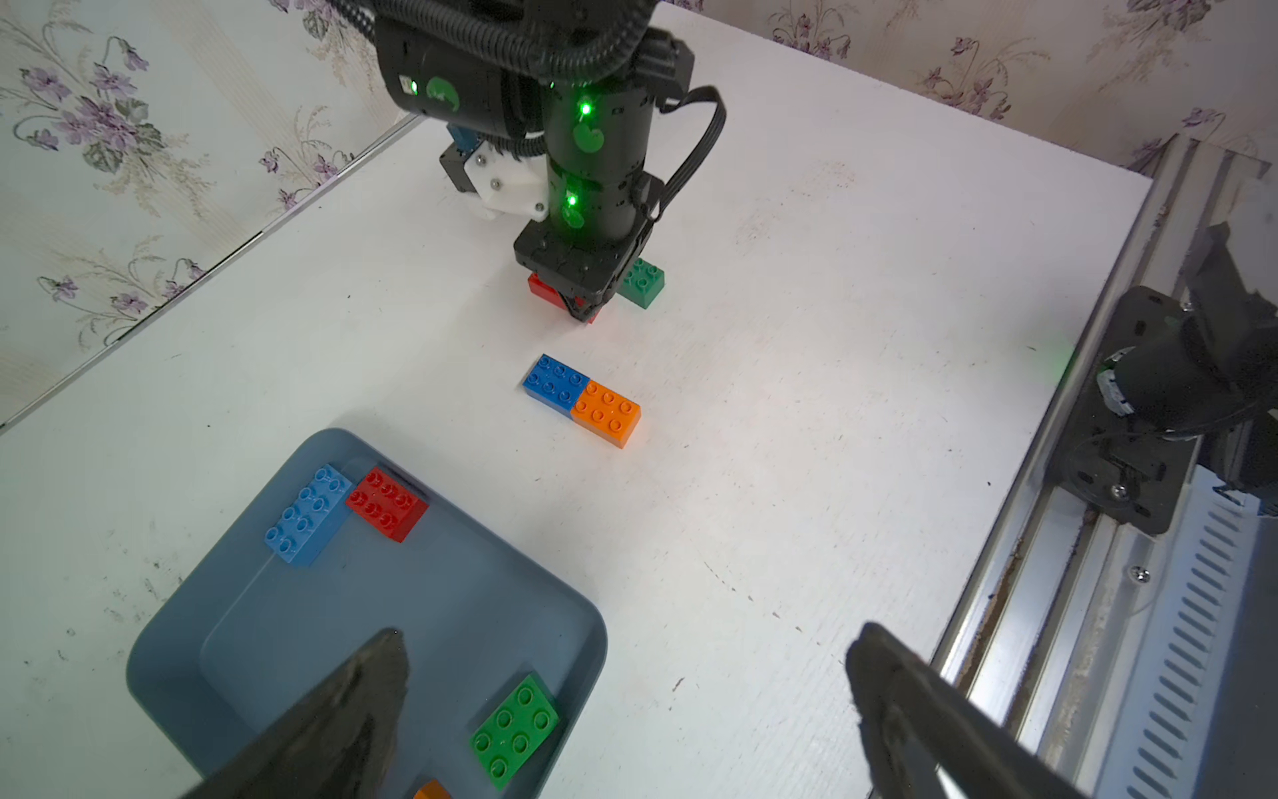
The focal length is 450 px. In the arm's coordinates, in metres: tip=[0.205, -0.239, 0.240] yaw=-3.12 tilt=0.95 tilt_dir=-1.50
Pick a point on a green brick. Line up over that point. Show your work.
Green brick: at (521, 722)
Going straight down, the gripper lands at: (655, 642)
Error right in the image ≈ -0.082 m
Error up in the image ≈ -0.039 m
Image right, in the arm's axes = (cos(yaw), sin(yaw)) = (cos(-3.12), sin(-3.12)) = (-1.000, -0.022)
Image up, in the arm's axes = (-sin(yaw), cos(yaw)) = (0.022, -1.000)
Move = error right · image right + error up · image up = -0.082 · (-1.000, -0.022) + (-0.039) · (0.022, -1.000) = (0.081, 0.041) m
Goal = tip + move = (0.205, -0.239) + (0.081, 0.041) = (0.286, -0.198) m
Distance to move = √(0.081² + 0.041²) = 0.091 m
Lined up already (within 0.02 m)? 0.091 ≥ 0.02, so no
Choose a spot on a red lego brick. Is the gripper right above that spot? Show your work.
Red lego brick: at (388, 506)
Going straight down, the gripper lands at: (655, 642)
Error right in the image ≈ -0.198 m
Error up in the image ≈ 0.086 m
Image right, in the arm's axes = (cos(yaw), sin(yaw)) = (cos(-3.12), sin(-3.12)) = (-1.000, -0.022)
Image up, in the arm's axes = (-sin(yaw), cos(yaw)) = (0.022, -1.000)
Move = error right · image right + error up · image up = -0.198 · (-1.000, -0.022) + 0.086 · (0.022, -1.000) = (0.200, -0.082) m
Goal = tip + move = (0.205, -0.239) + (0.200, -0.082) = (0.405, -0.321) m
Distance to move = √(0.200² + (-0.082)²) = 0.216 m
Lined up (within 0.02 m)? 0.216 ≥ 0.02, so no
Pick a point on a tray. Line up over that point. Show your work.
Tray: at (259, 625)
Going straight down, the gripper lands at: (655, 642)
Error right in the image ≈ -0.287 m
Error up in the image ≈ 0.011 m
Image right, in the arm's axes = (cos(yaw), sin(yaw)) = (cos(-3.12), sin(-3.12)) = (-1.000, -0.022)
Image up, in the arm's axes = (-sin(yaw), cos(yaw)) = (0.022, -1.000)
Move = error right · image right + error up · image up = -0.287 · (-1.000, -0.022) + 0.011 · (0.022, -1.000) = (0.287, -0.005) m
Goal = tip + move = (0.205, -0.239) + (0.287, -0.005) = (0.492, -0.244) m
Distance to move = √(0.287² + (-0.005)²) = 0.287 m
Lined up already (within 0.02 m)? 0.287 ≥ 0.02, so no
